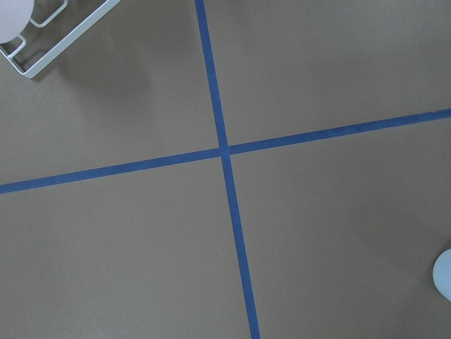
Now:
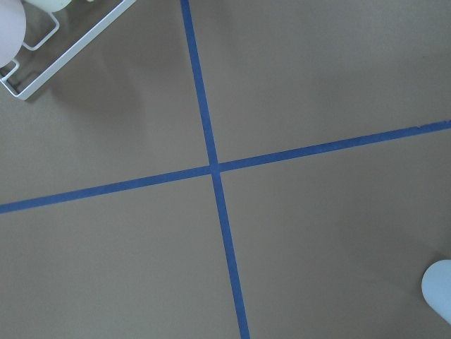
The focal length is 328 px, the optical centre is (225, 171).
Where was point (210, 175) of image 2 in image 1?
[220, 158]
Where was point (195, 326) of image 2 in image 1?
[202, 310]
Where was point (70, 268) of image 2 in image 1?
[76, 250]
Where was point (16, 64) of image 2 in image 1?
[23, 41]
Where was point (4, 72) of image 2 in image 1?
[10, 49]
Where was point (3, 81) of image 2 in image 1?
[9, 58]
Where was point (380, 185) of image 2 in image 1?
[393, 171]
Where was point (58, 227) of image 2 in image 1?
[63, 208]
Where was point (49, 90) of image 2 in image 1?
[56, 68]
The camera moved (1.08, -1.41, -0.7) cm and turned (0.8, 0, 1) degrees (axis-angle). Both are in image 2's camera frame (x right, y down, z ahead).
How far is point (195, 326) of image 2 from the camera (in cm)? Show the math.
In image 1: (202, 310)
Lens distortion: small
With the camera's turn undone = (202, 310) rotated by (-0.8, 0, -1) degrees = (204, 316)
Disparity in y = 316 − 326 = -10 px
Pixels from centre = 316 − 171 = 145 px
Depth = (focal length × move down − pixels from centre × move ahead) ÷ disparity = (328 × (-1.41) − 145 × (-0.7)) ÷ (-10) = (-462.48 − (-101.5)) ÷ (-10) = -360.98 ÷ (-10) = 36.1 cm
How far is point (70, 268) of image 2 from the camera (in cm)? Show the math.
In image 1: (76, 250)
Lens distortion: small
With the camera's turn undone = (76, 250) rotated by (-0.8, 0, -1) degrees = (77, 257)
Disparity in y = 257 − 268 = -11 px
Pixels from centre = 257 − 171 = 86 px
Depth = (focal length × move down − pixels from centre × move ahead) ÷ disparity = (328 × (-1.41) − 86 × (-0.7)) ÷ (-11) = (-462.48 − (-60.2)) ÷ (-11) = -402.28 ÷ (-11) = 36.6 cm
